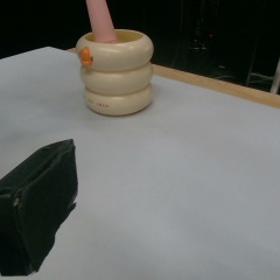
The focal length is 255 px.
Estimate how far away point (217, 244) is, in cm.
19.9
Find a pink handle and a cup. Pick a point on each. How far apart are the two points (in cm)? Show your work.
Pink handle: pixel (100, 20), depth: about 31.9 cm
Cup: pixel (116, 72), depth: about 32.1 cm
Offset in the image plane: about 6.9 cm
Depth offset = 32.1 - 31.9 = 0.2 cm
Distance = sqrt(offset in the image plane^2 + depth offset^2) = sqrt(6.9^2 + 0.2^2) = 6.9 cm
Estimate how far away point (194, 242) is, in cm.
20.1
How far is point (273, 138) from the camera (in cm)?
32.0
